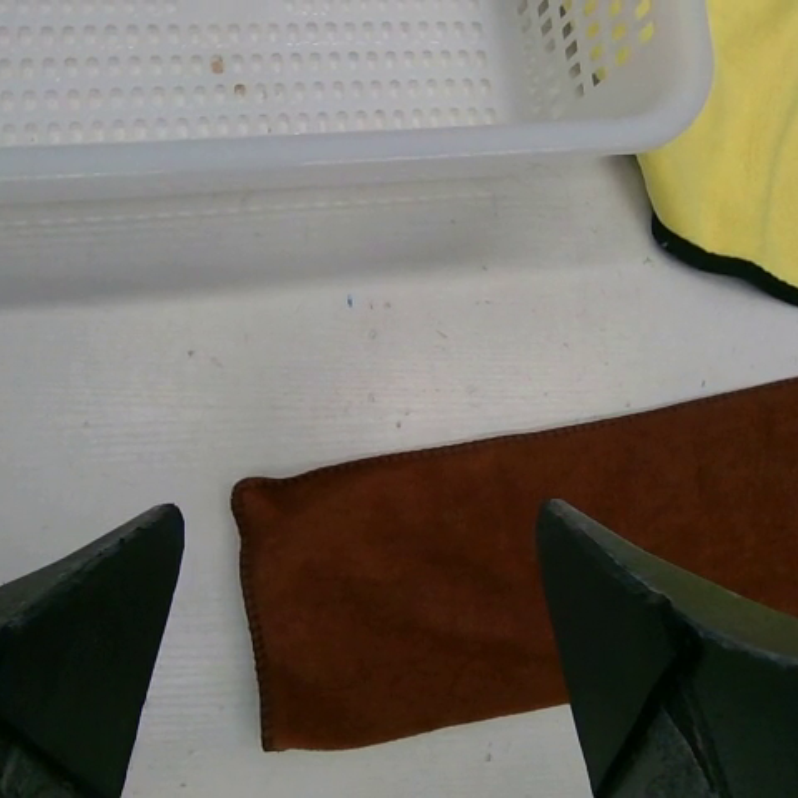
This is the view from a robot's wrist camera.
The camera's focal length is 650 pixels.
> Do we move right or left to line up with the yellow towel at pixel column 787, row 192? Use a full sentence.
Measured against the claw, the yellow towel at pixel column 787, row 192 lies right.
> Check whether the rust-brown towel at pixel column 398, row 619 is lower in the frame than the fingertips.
Yes.
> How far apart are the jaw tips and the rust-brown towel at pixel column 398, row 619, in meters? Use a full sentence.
Measured from the fingertips, the rust-brown towel at pixel column 398, row 619 is 0.162 m away.
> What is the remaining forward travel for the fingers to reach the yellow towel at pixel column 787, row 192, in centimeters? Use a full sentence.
The yellow towel at pixel column 787, row 192 lies ahead of the gripper tips, along the gripper axis, by 24.0 cm.
